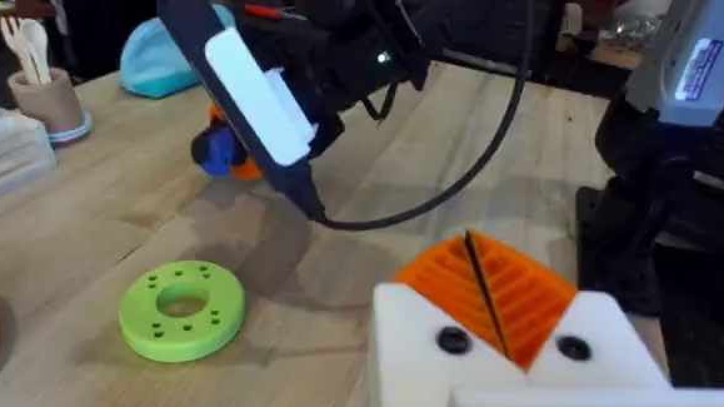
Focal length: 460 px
The span of the lime-green disc from edge to edge is 8.6 centimeters.
In camera coordinates, the lime-green disc has a depth of 31.2 centimeters.
